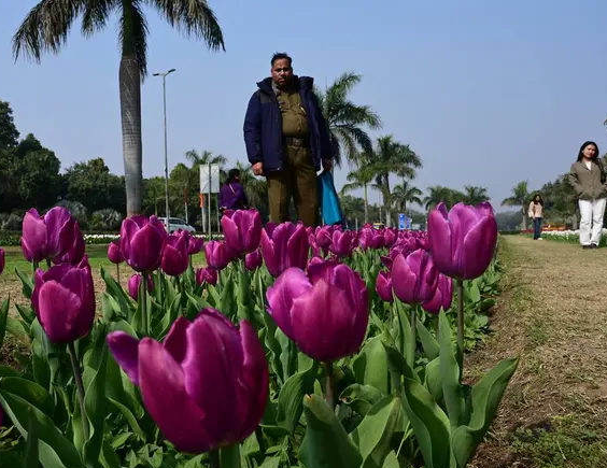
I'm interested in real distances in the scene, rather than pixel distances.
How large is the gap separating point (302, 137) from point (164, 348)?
4.58 metres

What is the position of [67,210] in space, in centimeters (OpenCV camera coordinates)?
(-82, -8, 207)

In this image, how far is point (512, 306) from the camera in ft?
11.6

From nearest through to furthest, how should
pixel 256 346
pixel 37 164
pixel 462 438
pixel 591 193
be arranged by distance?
1. pixel 256 346
2. pixel 462 438
3. pixel 591 193
4. pixel 37 164

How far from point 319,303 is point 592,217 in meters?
9.86

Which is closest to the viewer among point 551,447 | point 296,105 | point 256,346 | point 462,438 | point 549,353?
point 256,346

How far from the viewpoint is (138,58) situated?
59.4 feet

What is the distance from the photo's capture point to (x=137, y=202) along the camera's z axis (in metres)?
15.5

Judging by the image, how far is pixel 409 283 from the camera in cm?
165

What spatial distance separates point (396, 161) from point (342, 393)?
1744 inches

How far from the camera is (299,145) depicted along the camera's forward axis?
5.10 metres

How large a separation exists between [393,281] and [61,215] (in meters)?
1.15

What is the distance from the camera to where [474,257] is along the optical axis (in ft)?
4.45

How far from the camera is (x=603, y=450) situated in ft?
4.67

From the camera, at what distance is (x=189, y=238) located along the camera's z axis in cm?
335

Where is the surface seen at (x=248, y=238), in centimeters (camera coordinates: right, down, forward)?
(-22, 2, 236)

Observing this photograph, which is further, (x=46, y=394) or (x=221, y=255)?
(x=221, y=255)

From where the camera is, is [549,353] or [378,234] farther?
[378,234]

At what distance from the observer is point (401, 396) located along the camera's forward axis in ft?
3.69

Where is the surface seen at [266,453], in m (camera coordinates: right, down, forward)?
(-0.09, 0.54, 1.46)

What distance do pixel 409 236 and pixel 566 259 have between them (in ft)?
13.0

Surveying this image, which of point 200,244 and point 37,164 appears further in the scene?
point 37,164

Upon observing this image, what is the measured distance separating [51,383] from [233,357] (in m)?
1.25
